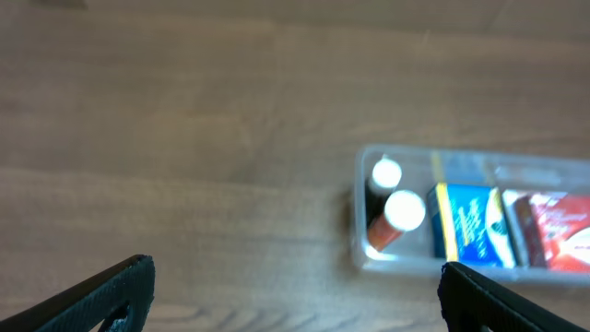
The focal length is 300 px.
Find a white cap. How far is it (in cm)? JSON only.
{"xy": [404, 211], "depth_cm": 26.4}
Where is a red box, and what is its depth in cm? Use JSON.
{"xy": [551, 212], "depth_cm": 33.8}
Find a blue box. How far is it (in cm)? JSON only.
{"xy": [470, 229], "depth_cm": 36.7}
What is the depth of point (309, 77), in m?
0.530
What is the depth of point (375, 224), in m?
0.312
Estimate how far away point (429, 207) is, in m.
0.416
